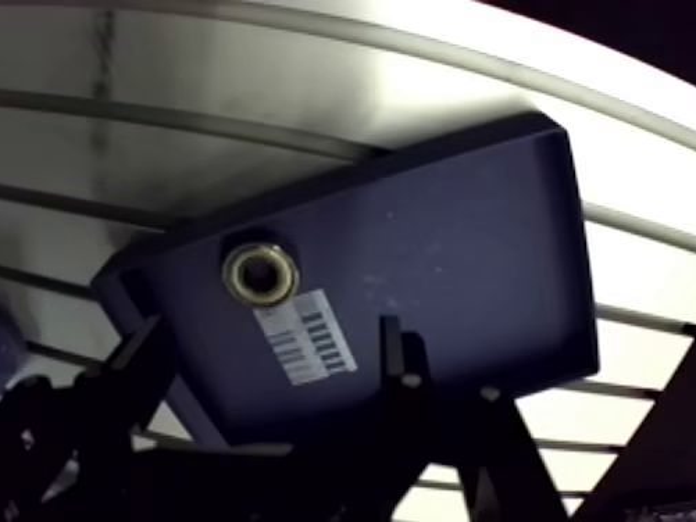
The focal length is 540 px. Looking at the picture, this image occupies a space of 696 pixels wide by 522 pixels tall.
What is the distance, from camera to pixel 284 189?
0.22 m

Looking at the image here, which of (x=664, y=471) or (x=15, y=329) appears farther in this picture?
(x=664, y=471)

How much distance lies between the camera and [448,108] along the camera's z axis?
0.21m

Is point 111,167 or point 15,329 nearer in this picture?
point 111,167

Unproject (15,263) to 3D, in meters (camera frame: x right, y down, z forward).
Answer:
(-0.182, 0.000, 0.250)

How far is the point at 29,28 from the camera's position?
192mm

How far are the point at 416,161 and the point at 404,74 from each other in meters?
0.04

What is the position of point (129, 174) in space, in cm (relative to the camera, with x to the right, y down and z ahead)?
(-9.9, -4.0, 22.6)

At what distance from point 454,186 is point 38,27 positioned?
20.0 centimetres

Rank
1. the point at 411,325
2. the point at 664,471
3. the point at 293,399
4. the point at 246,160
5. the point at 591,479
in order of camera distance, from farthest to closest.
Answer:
the point at 664,471 > the point at 591,479 > the point at 293,399 > the point at 411,325 > the point at 246,160

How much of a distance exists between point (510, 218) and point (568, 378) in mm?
85

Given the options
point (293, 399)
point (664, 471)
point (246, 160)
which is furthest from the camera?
point (664, 471)

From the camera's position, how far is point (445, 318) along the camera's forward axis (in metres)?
0.25

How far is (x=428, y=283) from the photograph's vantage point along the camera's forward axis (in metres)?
0.24

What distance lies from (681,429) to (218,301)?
77.66 inches

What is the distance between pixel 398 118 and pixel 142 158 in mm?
113

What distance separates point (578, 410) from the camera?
0.29 metres

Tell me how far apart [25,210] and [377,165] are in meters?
0.18

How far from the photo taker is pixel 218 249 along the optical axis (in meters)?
0.24

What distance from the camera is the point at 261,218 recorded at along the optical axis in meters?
0.20

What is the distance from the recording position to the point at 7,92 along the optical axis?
0.21 metres

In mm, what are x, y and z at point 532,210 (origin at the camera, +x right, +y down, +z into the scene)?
(81, -23, 225)
